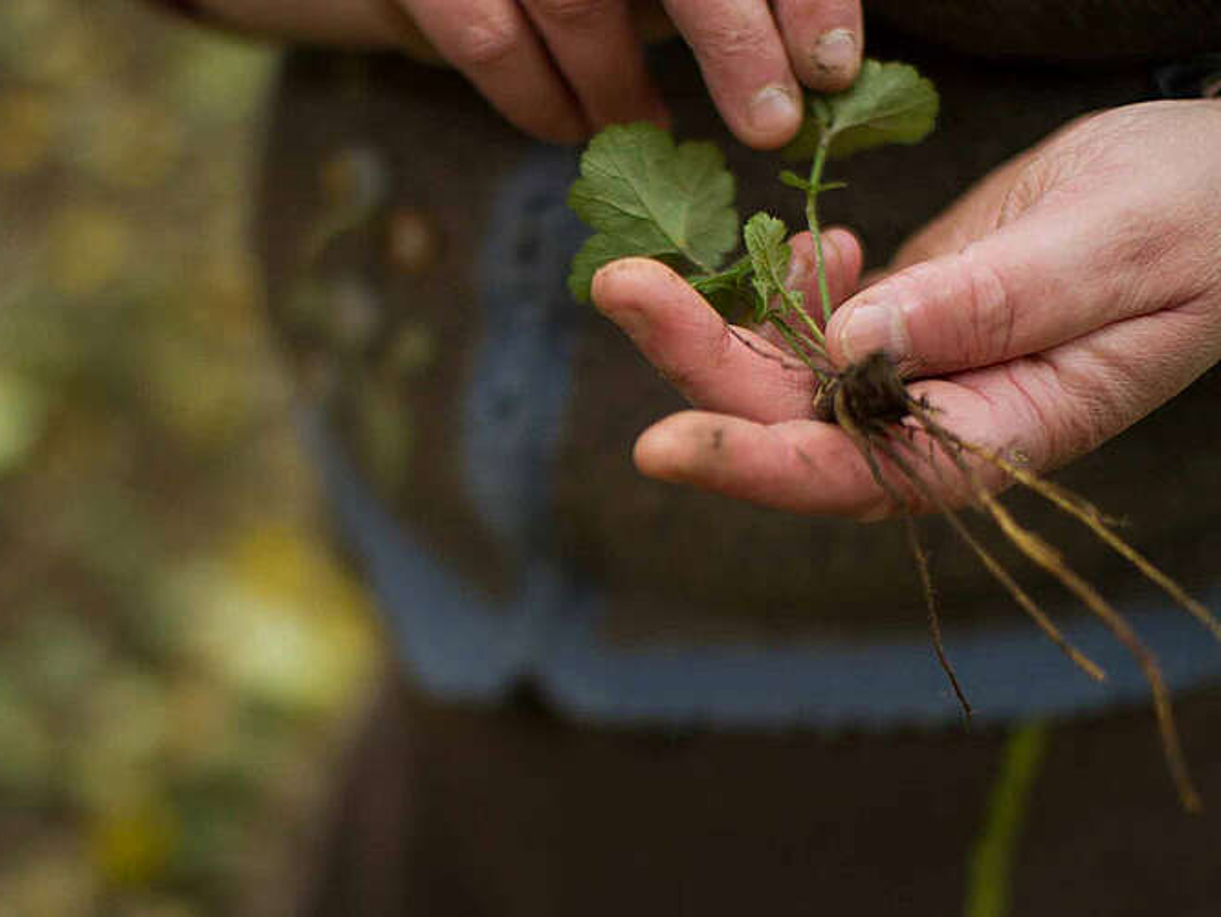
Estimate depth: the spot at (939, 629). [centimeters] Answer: 51.5 centimeters
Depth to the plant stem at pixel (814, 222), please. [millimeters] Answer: 400 millimeters
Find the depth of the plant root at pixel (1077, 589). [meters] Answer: 0.360 meters
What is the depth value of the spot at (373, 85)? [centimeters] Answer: 53.4 centimeters
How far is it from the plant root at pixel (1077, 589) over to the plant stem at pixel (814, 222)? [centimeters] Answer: 9.1 centimeters
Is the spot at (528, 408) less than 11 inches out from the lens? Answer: no
